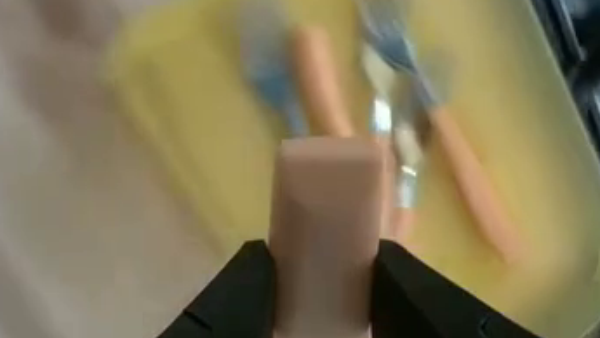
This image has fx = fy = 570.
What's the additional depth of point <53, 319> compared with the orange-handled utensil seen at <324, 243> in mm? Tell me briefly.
I'd say 159 mm.
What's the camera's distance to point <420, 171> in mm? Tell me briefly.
Somewhere near 330 mm.
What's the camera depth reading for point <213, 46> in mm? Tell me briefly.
Around 284 mm.
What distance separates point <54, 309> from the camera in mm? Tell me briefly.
259 mm, roughly.
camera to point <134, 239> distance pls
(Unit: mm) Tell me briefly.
Maybe 273 mm.
